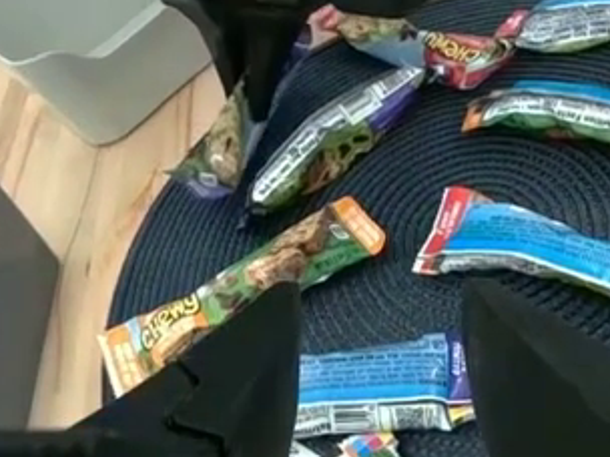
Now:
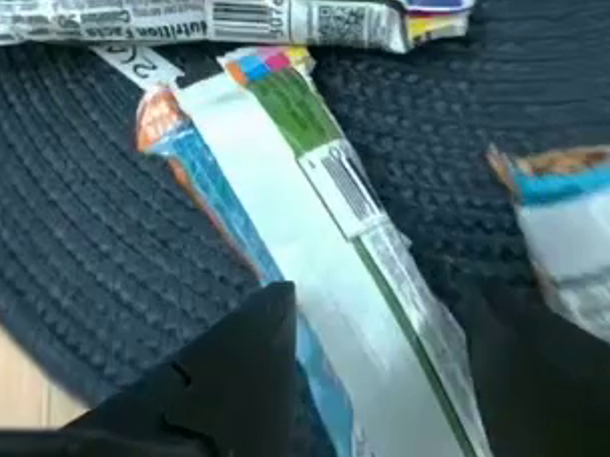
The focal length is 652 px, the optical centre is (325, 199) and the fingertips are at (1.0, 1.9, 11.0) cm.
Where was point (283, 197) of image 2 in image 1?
out of view
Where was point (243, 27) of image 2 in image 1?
[353, 424]
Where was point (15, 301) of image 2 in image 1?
out of view
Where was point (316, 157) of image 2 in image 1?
out of view
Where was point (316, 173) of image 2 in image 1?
out of view
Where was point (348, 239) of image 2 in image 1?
out of view
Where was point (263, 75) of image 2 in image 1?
[368, 454]
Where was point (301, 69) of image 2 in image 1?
[390, 447]
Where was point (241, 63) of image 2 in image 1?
[353, 446]
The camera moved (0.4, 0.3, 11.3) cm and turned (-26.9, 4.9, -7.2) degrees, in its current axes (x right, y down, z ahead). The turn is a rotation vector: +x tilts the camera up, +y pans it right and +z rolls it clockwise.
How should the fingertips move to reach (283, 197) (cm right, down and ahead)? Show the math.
Same point in image 1: out of view, so can't triangulate
Depth ≈ 13.0 cm
Right of the camera = (x − centre x) × depth ÷ focal length = (283 − 325) × 13.0 ÷ 652 = -0.8 cm
Down from the camera = (y − centre y) × depth ÷ focal length = (197 − 199) × 13.0 ÷ 652 = 0.0 cm
Offset = (right, down, depth) − fingertips = (-0.8, 0.0, 13.0) − (1.0, 1.9, 11.0) = (-1.8, -1.9, 2.0) cm
Between the fingers? no
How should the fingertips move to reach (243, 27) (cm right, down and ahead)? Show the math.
Same point in image 1: (353, 424)
Lens distortion: small
Corrected for the turn = (353, 424) rotated by (26.9, -4.9, 7.2) degrees = (288, 108)
Disparity in y = 108 − 27 = 81 px
Pixels from centre = 108 − 199 = -91 px
Depth = (focal length × move down − pixels from centre × move ahead) ÷ disparity = (652 × 0.3 − (-91) × 11.3) ÷ 81 = (195.6 − (-1028.3)) ÷ 81 = 1223.9 ÷ 81 = 15.1 cm
Right of the camera = (x − centre x) × depth ÷ focal length = (243 − 325) × 15.1 ÷ 652 = -1.9 cm
Down from the camera = (y − centre y) × depth ÷ focal length = (27 − 199) × 15.1 ÷ 652 = -4.0 cm
Offset = (right, down, depth) − fingertips = (-1.9, -4.0, 15.1) − (1.0, 1.9, 11.0) = (-2.9, -5.9, 4.1) cm
Between the fingers? no
